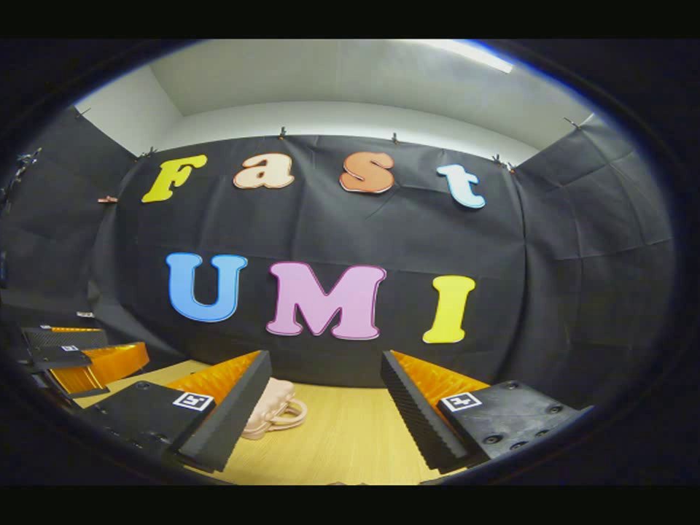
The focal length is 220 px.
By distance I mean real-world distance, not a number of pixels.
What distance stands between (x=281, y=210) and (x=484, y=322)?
87.7 cm

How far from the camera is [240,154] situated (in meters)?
0.690

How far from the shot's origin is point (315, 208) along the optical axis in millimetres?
699

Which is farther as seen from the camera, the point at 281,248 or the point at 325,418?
the point at 281,248

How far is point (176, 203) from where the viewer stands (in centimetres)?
58.6

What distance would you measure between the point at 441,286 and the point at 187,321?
944mm

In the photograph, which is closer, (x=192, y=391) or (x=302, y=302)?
(x=192, y=391)

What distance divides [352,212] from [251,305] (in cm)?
47.7

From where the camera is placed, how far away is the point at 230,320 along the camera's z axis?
0.652 m

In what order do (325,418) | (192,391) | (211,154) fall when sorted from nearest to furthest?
(192,391) → (325,418) → (211,154)

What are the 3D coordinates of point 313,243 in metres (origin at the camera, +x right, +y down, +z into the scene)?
(-0.114, -0.070, 0.688)

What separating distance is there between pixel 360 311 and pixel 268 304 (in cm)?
29.5

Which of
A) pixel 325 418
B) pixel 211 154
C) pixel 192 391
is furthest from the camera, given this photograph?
pixel 211 154

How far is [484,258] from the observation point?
0.717m

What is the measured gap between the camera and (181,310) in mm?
619

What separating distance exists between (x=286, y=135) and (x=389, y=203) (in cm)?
53.3

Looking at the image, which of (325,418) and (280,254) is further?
(280,254)

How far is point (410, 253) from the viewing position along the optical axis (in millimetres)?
703

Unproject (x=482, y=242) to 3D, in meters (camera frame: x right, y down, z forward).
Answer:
(0.513, -0.099, 0.724)

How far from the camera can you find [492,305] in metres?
0.702

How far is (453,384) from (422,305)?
0.637m

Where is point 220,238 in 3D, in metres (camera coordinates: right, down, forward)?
(-0.444, -0.103, 0.669)

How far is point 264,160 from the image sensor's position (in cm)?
70.7
